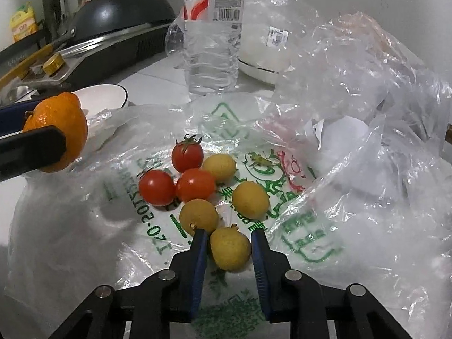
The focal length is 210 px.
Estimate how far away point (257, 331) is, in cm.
9.8
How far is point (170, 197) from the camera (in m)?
0.149
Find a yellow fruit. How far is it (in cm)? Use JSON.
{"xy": [230, 246], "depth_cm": 11.3}
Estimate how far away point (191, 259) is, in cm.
9.2
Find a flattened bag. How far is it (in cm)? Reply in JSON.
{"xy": [148, 214], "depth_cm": 15.2}
